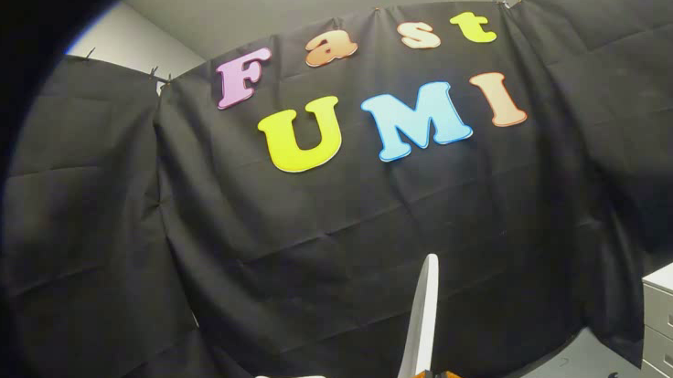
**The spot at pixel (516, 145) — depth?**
100.1 centimeters

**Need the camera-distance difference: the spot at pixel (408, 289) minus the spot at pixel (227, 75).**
-29.4 centimeters

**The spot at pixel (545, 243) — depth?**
91.1 centimeters

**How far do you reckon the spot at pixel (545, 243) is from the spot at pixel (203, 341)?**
138.1 centimeters

